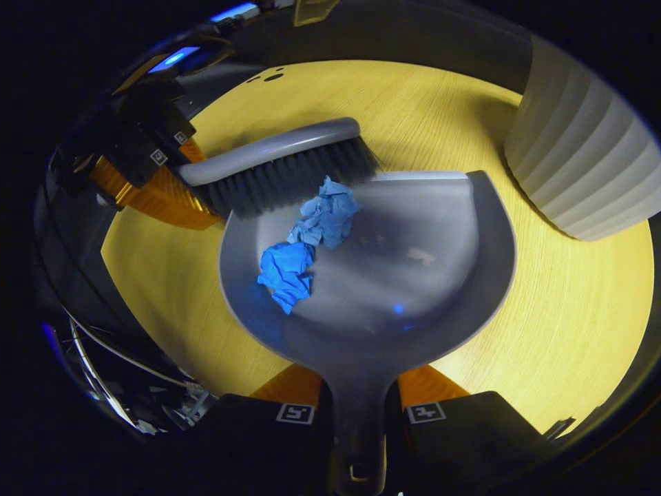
The camera is separated from the dustpan seen at (422, 275) by 14.0 cm.
From the viewpoint of this photo, the spot at (293, 326) is 14.3 cm away.
The estimated depth of the spot at (342, 319) from the camera is 14.4 cm.
Seen from the camera, the spot at (462, 127) lies at a depth of 18.0 cm.
From where the picture was taken, the spot at (243, 365) is about 16.2 cm away.
